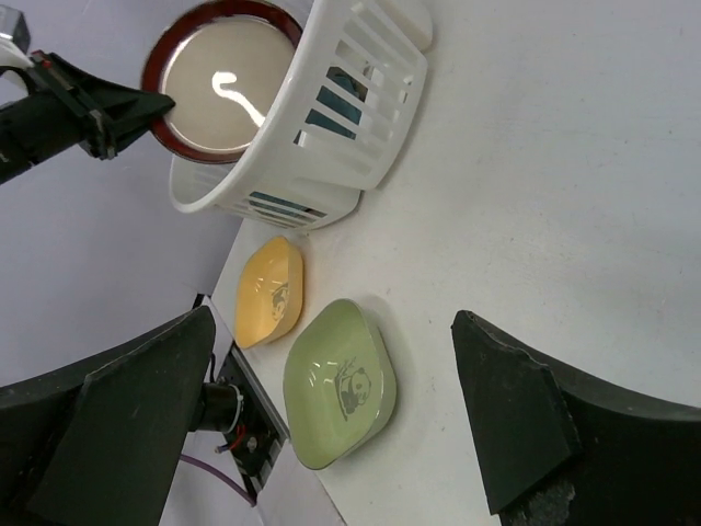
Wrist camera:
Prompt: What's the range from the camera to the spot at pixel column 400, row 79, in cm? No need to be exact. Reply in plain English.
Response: I'd estimate 44 cm.

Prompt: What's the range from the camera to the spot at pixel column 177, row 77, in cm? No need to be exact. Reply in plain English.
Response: I'd estimate 50 cm.

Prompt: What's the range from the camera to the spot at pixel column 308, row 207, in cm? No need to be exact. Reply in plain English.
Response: I'd estimate 50 cm.

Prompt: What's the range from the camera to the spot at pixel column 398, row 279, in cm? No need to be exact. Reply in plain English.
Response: I'd estimate 43 cm.

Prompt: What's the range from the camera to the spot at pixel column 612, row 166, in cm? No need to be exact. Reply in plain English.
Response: I'd estimate 29 cm.

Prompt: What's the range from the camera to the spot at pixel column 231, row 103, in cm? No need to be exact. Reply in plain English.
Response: I'd estimate 49 cm.

